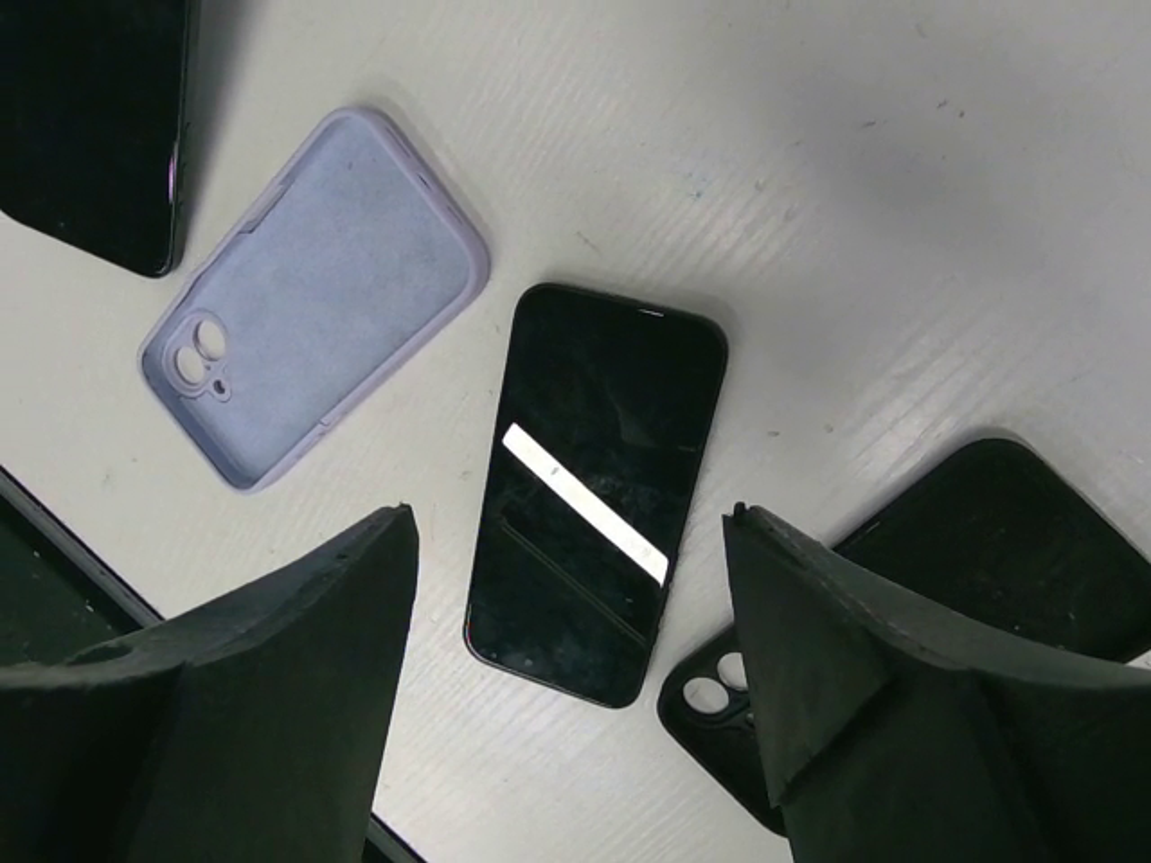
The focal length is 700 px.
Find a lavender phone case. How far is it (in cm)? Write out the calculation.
Location: (353, 259)
Endpoints: (237, 224), (381, 381)
Span in pixels = √((381 - 237)² + (381 - 224)²) = 213 px
Actual span ≈ 8.0 cm
Distance from the camera = focal length × actual span / span in pixels = 700 × 8.0 / 213 = 26.3 cm
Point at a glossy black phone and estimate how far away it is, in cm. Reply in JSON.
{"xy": [94, 88], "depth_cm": 24.6}
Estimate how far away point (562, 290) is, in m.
0.226
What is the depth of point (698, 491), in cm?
23.3
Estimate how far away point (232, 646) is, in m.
0.075
